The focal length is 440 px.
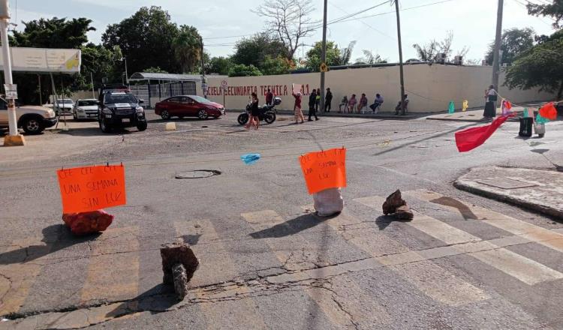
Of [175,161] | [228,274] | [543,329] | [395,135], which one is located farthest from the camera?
[395,135]

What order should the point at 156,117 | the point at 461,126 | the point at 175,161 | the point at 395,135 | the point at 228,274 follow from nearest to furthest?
1. the point at 228,274
2. the point at 175,161
3. the point at 395,135
4. the point at 461,126
5. the point at 156,117

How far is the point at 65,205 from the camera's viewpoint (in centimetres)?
526

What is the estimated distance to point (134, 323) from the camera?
3.48 metres

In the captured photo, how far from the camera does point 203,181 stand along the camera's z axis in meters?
8.65

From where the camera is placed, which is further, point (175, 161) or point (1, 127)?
point (1, 127)

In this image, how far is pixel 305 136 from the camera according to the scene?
672 inches

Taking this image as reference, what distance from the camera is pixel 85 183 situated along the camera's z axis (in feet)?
17.7

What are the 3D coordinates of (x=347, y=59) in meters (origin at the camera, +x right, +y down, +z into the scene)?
(8.36, -13.42, 56.62)

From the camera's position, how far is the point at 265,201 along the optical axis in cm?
716

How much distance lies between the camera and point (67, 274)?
440cm

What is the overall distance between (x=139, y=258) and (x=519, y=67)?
3043 centimetres

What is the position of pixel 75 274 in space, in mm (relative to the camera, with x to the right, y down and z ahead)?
(-2039, 1081, 4402)

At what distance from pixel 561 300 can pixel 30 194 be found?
784cm

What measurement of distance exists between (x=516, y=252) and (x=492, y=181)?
3.56m

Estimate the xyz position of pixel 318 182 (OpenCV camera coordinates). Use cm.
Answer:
(52, 25, 625)

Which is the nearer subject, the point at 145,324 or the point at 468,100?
the point at 145,324

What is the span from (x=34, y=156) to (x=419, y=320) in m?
12.6

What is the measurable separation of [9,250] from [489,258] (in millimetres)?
5323

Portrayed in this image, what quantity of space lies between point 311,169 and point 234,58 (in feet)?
209

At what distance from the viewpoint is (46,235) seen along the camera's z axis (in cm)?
557

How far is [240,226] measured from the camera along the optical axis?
5859 millimetres

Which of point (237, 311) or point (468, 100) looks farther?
point (468, 100)
